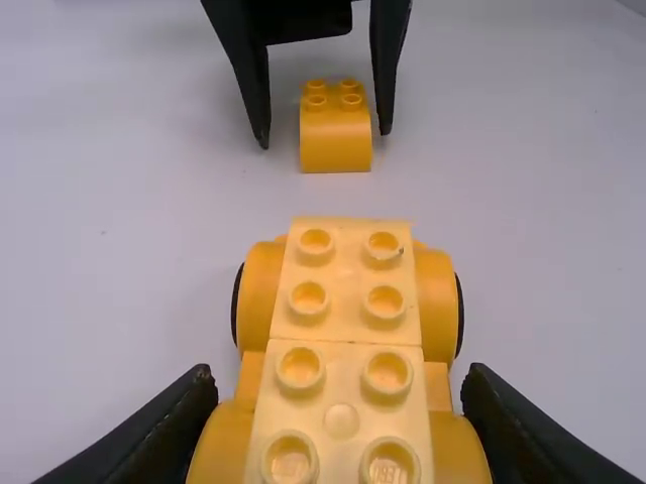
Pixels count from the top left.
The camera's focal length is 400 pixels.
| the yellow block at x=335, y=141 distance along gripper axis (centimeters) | 10.7 |
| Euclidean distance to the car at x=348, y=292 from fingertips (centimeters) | 2.5 |
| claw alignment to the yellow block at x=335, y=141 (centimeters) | right by 0.1; up by 3.7 |
